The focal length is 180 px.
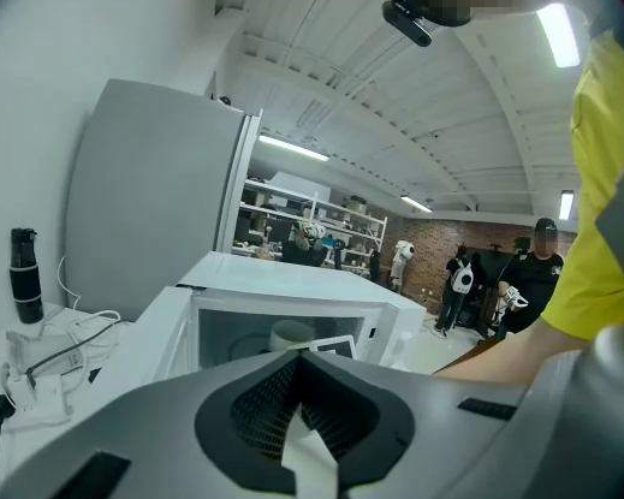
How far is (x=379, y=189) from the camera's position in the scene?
457.4 cm

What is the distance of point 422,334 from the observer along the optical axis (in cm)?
259.4

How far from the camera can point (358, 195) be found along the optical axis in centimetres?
439.9

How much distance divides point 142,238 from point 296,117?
2898 millimetres

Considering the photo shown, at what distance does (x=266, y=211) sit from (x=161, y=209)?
8.669 ft

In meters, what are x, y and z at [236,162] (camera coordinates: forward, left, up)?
(0.535, 0.243, 0.284)

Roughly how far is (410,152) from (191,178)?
3.020 meters

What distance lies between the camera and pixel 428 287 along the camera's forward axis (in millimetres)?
4558

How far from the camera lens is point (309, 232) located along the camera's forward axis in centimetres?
179.2

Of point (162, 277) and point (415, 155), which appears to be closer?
point (162, 277)

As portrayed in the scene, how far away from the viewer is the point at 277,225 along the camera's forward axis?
9.111 ft

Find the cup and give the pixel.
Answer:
(291,336)

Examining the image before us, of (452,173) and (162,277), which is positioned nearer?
(162,277)

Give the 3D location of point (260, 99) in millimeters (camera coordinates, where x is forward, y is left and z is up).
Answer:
(2119, 705, 2143)

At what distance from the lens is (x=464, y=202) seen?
358.2 cm

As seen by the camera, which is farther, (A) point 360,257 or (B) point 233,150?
(A) point 360,257

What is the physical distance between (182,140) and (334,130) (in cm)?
287.0

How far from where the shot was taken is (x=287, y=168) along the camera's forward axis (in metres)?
3.626
